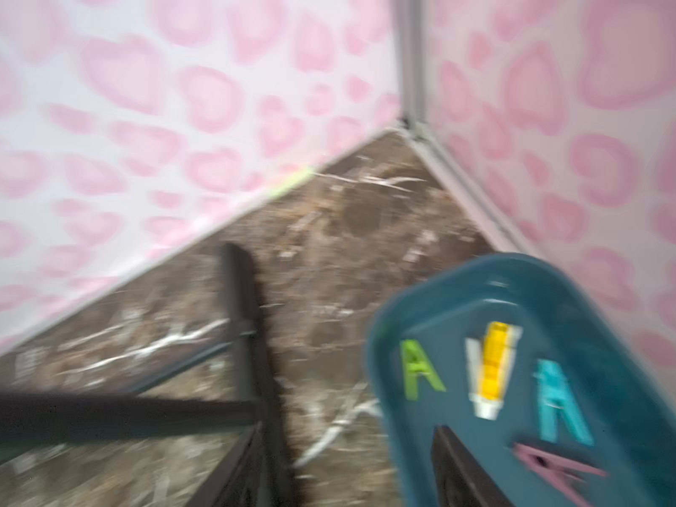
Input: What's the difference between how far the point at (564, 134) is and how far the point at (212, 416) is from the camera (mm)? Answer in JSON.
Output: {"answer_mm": 38}
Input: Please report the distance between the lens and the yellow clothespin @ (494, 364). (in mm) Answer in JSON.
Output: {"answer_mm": 225}
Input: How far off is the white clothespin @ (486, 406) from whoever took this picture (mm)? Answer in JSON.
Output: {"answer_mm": 226}
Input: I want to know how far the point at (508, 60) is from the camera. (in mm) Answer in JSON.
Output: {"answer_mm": 256}
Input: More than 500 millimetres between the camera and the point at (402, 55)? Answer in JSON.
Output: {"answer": false}
